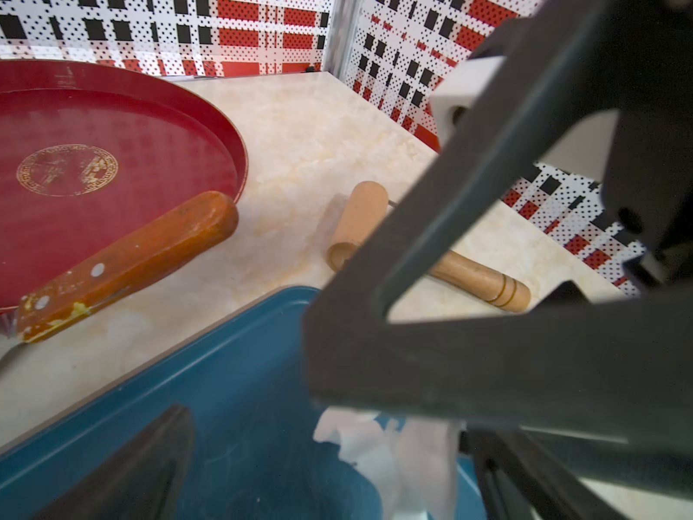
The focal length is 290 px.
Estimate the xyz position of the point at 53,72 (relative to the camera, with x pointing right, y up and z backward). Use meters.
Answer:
(-0.307, 0.183, -0.281)

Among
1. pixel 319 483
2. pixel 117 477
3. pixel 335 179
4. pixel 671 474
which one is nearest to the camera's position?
pixel 117 477

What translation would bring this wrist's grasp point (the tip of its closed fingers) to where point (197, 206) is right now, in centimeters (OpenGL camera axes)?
(-6.7, 7.4, -4.2)

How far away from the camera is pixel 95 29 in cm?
34.5

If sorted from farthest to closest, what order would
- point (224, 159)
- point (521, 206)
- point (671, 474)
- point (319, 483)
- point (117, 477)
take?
point (521, 206) → point (224, 159) → point (319, 483) → point (671, 474) → point (117, 477)

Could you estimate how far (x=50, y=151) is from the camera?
242 mm

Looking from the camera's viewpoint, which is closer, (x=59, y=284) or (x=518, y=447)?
(x=518, y=447)

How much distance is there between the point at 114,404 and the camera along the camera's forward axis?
0.486 feet

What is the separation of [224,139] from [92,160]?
122 millimetres

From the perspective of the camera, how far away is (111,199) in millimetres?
233

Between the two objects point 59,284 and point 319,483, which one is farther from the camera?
point 319,483

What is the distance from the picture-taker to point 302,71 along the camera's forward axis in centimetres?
57.3

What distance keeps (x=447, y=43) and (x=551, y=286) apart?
380 millimetres

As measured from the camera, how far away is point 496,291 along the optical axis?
278 millimetres

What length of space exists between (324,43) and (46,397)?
64.4 cm

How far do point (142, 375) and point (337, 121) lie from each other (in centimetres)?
39.6

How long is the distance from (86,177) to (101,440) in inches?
8.25

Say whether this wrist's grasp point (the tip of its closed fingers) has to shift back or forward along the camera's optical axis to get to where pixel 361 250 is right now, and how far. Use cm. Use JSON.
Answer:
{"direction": "back", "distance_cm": 4.7}

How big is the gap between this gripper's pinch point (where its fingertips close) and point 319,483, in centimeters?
8.8

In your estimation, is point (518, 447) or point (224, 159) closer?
point (518, 447)

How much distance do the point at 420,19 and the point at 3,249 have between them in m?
0.592

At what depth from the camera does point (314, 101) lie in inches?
18.18

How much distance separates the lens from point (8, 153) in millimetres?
227

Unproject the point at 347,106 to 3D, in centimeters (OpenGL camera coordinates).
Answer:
(0.0, 23.8, -48.3)

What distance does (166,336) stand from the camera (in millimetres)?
185

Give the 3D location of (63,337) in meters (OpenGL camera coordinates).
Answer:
(-0.172, -0.044, -0.166)

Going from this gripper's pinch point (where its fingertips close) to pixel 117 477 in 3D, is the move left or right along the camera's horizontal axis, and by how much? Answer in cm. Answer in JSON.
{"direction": "left", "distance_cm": 4.7}
